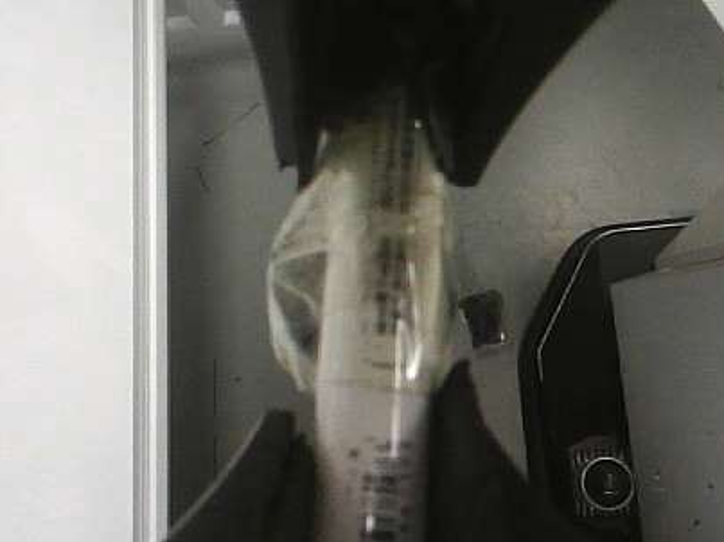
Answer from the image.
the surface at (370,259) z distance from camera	11.5 cm
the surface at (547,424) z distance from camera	93.9 cm
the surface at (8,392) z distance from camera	35.0 cm
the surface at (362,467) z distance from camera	10.7 cm
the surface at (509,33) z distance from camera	9.9 cm
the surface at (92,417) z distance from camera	37.8 cm
